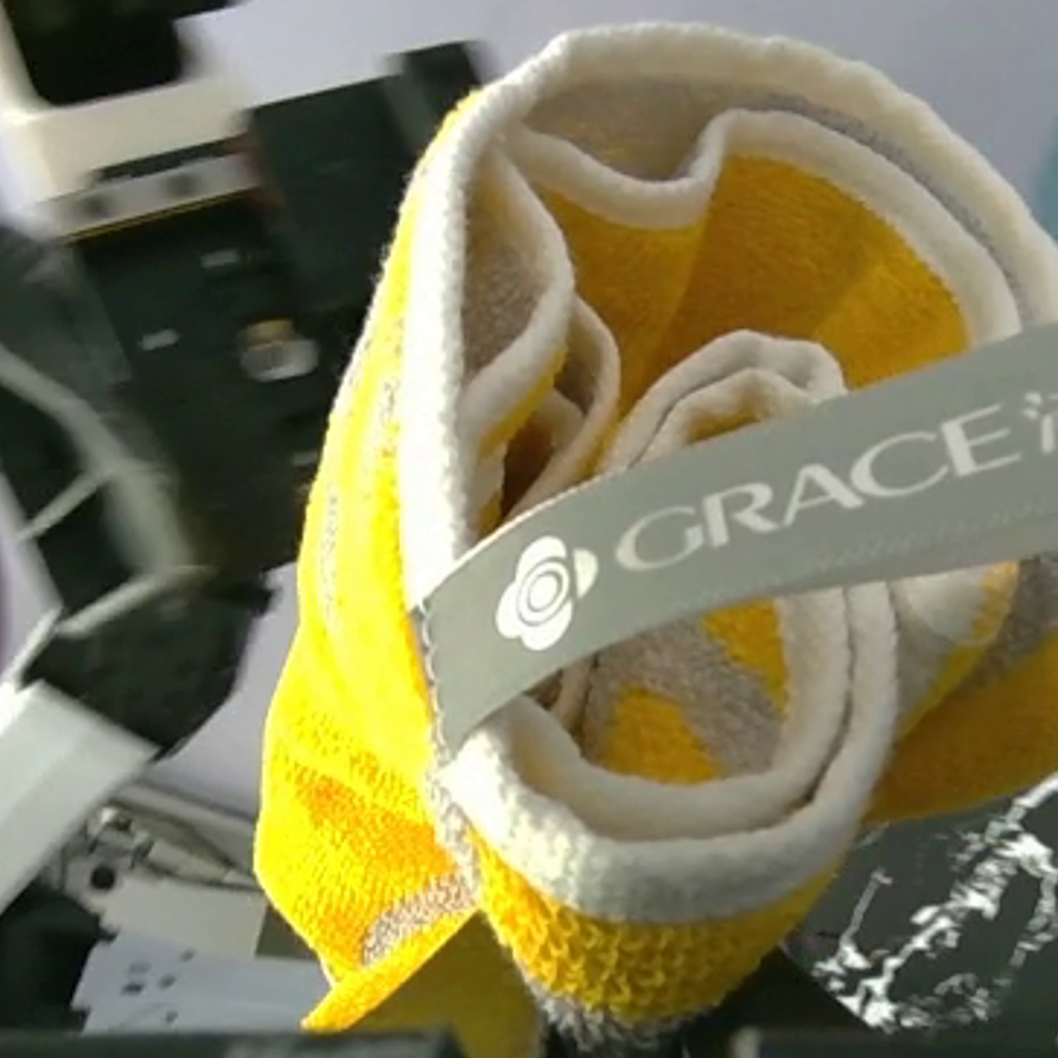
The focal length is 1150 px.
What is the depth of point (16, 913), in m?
0.508
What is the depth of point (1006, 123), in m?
0.566
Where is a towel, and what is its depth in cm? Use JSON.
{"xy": [674, 234], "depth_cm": 10.6}
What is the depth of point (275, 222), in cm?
26.4
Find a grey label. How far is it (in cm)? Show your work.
Pixel: (837, 517)
Edge pixels: (914, 374), (981, 564)
Apparent span = sqrt((981 - 914)^2 + (564 - 374)^2) = 201 px
Real span: about 1.3 cm
Depth = focal length * real span / apparent span = 1150 * 1.3 / 201 = 7.4 cm
